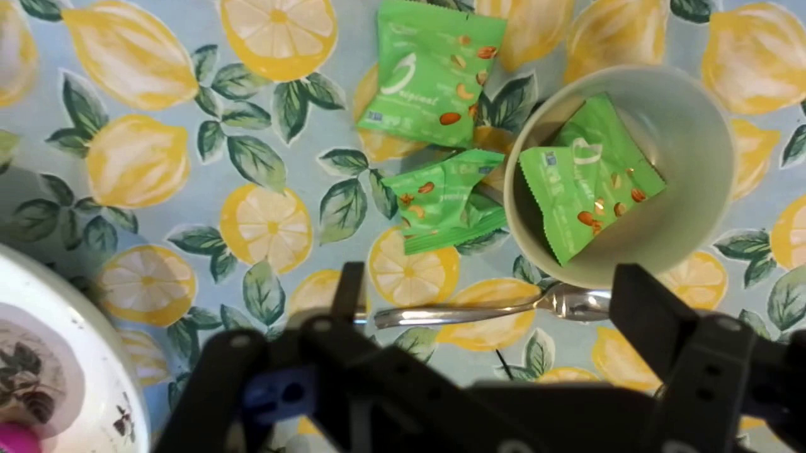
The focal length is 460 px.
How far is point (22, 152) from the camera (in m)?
0.35
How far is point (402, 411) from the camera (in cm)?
8.2
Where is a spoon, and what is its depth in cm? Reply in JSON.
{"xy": [577, 304], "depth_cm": 37.6}
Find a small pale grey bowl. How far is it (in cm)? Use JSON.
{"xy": [670, 112], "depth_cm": 30.3}
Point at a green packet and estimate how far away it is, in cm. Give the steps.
Location: (437, 41)
Opposite edges: (378, 62), (482, 84)
Size in the image = sqrt((482 - 378)^2 + (84 - 62)^2) = 106 px
Physical size ≈ 7.3 cm
Distance = focal length * physical size / size in the image = 460 * 7.3 / 106 = 31.7 cm
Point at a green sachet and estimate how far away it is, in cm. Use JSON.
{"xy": [592, 177], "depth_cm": 30.2}
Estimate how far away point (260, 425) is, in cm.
11.1
